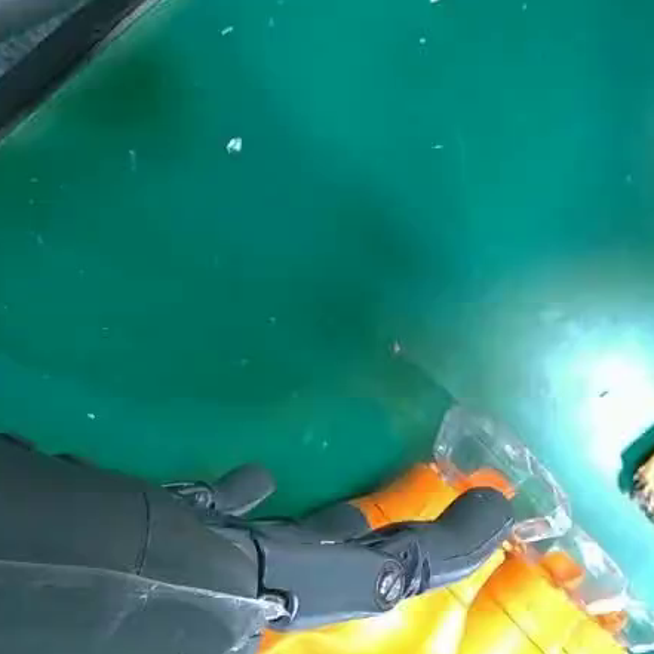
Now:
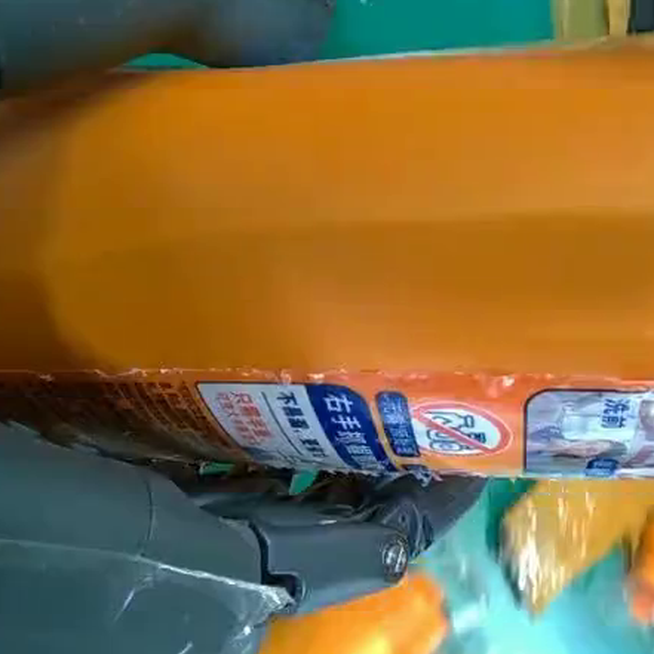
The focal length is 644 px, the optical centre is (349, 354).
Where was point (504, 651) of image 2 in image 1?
[638, 562]
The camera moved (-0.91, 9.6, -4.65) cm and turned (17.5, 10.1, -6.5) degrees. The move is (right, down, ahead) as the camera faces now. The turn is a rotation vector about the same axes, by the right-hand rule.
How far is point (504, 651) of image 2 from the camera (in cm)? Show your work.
Match in image 1: (638, 562)
Lens distortion: small
With the camera's turn undone = (638, 562) rotated by (-17.5, -10.1, 6.5) degrees = (507, 819)
Shift in y = 819 - 651 = 168 px
Pixels from centre = 819 - 354 = 465 px
Depth = (focal length * move down - pixels from centre * move ahead) / shift = (644 * 9.6 - 465 * (-4.65)) / 168 = (6182.4 - (-2162.25)) / 168 = 8344.65 / 168 = 49.7 cm
